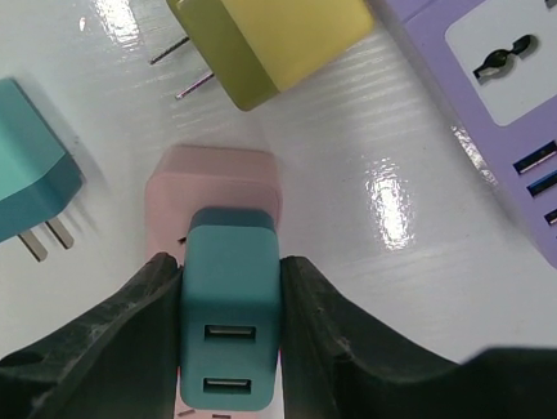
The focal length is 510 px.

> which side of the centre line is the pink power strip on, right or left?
left
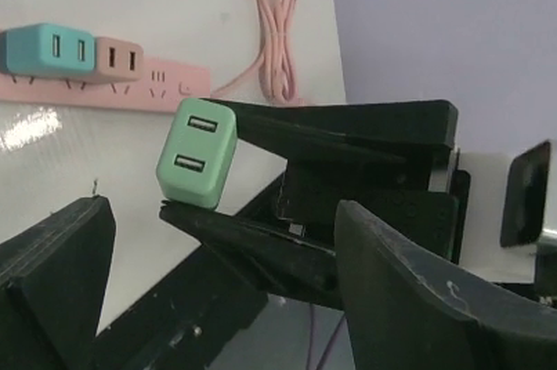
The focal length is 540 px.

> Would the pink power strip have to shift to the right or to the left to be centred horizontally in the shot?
right
